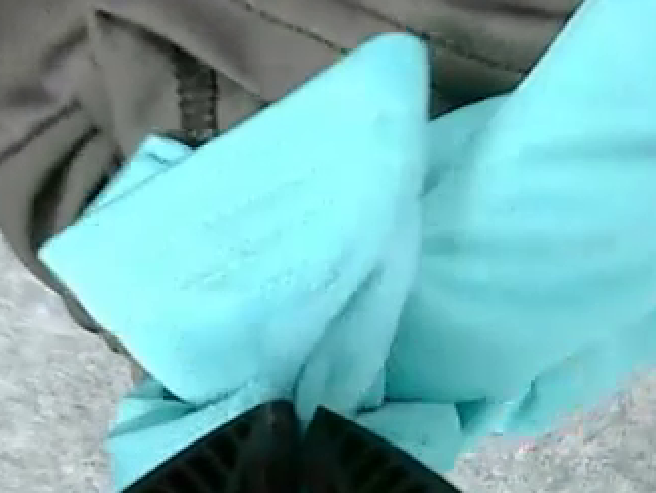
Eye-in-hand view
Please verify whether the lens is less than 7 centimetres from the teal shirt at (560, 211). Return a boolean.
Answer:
false
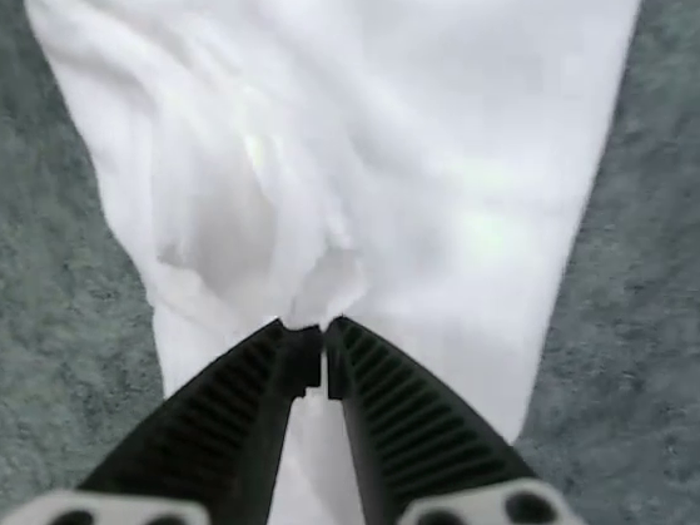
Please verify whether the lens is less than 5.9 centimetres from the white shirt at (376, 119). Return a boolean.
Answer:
false
